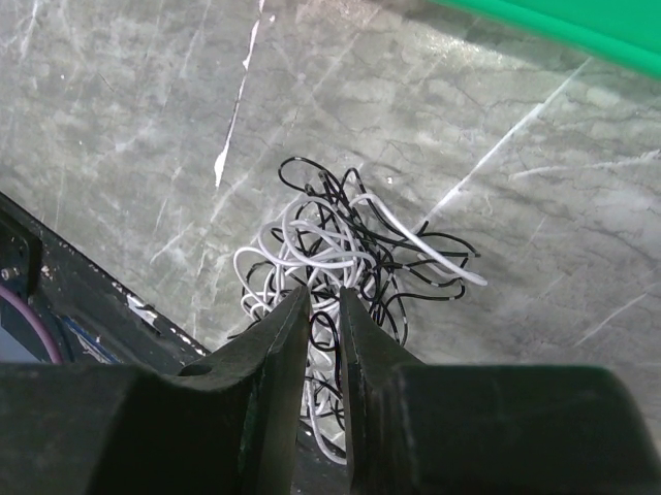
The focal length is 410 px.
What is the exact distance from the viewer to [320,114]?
0.190m

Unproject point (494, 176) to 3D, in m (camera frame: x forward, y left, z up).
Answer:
(0.161, -0.062, 0.027)

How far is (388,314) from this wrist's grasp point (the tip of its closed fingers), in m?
0.053

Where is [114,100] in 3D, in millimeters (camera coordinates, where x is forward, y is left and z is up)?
(253, 141, 91)

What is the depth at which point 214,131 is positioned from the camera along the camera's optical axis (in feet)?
0.723

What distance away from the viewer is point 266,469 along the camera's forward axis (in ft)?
0.231

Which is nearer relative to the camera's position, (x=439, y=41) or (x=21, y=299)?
(x=439, y=41)

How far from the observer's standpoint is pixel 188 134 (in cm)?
23.0

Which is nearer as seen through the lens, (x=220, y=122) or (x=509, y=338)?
(x=509, y=338)

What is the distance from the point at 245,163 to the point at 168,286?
10.5cm

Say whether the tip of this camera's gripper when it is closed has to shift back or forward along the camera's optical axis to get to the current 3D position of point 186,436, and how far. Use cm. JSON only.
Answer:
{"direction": "back", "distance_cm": 10.8}

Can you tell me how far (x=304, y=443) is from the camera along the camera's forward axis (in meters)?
0.235

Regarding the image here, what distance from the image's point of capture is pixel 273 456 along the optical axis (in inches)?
2.88

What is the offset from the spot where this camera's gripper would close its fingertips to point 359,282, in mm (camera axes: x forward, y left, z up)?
(41, -15, 1)

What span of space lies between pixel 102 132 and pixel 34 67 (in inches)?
3.21

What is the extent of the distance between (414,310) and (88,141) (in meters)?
0.243

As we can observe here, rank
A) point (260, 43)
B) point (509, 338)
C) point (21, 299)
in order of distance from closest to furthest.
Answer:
point (509, 338), point (260, 43), point (21, 299)

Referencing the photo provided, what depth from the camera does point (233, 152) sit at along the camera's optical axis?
0.217 metres

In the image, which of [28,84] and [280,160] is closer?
[280,160]

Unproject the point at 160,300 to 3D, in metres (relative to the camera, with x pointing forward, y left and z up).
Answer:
(0.270, 0.119, -0.037)

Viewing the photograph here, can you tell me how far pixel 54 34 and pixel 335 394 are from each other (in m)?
0.293

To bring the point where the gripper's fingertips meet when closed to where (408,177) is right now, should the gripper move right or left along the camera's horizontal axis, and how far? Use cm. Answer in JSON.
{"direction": "right", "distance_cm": 3.6}

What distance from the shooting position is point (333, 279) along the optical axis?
0.641 ft

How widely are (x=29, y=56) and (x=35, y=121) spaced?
0.044 m

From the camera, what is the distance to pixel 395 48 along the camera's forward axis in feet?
0.552

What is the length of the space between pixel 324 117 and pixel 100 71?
0.541 feet

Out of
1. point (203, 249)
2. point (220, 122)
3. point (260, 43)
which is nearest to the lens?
point (260, 43)
